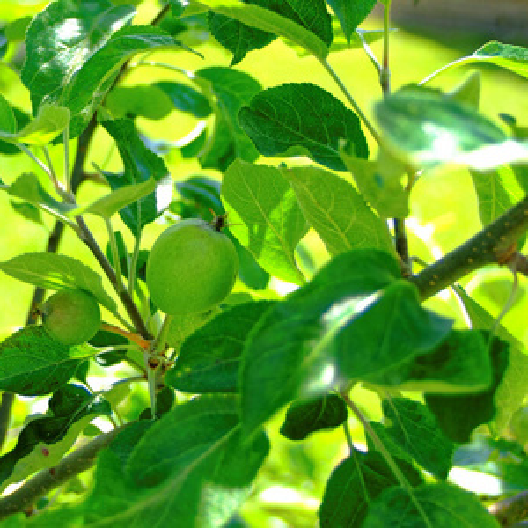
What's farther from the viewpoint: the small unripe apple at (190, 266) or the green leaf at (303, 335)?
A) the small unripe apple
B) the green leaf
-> A
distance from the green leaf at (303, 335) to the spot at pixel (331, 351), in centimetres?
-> 1.0 cm
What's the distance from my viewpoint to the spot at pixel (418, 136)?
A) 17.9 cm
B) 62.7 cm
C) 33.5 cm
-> C
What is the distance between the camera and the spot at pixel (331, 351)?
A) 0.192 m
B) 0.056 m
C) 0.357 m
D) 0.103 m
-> C
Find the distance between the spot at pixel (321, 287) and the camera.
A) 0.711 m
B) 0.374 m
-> B
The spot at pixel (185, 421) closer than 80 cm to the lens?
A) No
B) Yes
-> B
